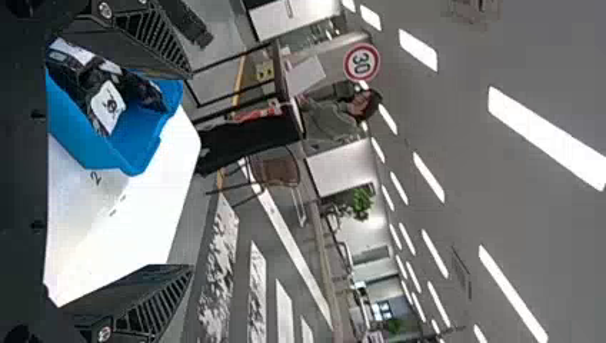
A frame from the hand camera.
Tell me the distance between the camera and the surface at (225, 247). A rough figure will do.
9 ft
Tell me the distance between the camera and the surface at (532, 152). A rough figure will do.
9 ft
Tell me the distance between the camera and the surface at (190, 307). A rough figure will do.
6 ft
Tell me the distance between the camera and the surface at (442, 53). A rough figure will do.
12 ft
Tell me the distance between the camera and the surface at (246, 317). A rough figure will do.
8 ft
